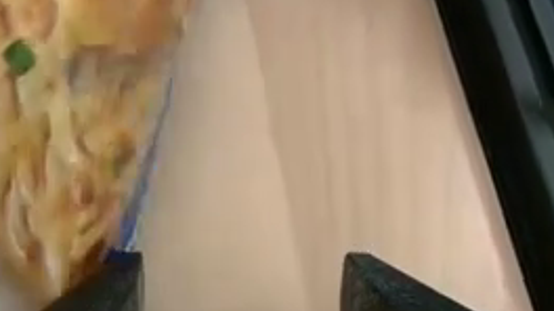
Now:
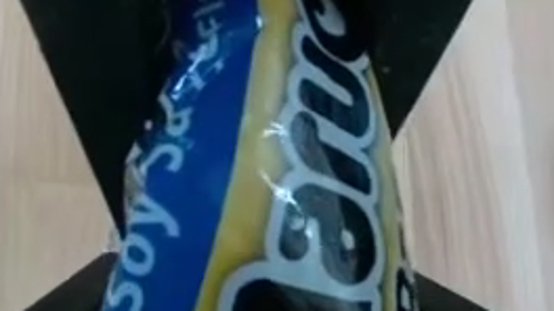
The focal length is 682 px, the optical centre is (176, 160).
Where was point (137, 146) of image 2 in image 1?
moved
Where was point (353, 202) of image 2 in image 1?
moved
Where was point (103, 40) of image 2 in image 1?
moved
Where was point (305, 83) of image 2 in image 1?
moved
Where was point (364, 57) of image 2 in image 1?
moved
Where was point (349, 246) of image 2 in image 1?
moved
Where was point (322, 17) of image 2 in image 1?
moved
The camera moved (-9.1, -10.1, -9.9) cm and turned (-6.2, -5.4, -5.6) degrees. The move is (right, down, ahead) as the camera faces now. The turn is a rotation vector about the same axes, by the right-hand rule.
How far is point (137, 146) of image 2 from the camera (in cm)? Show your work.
Match in image 1: it moved, so can't triangulate
Depth: about 7.9 cm
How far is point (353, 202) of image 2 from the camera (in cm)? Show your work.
Match in image 1: it moved, so can't triangulate
Depth: about 7.2 cm
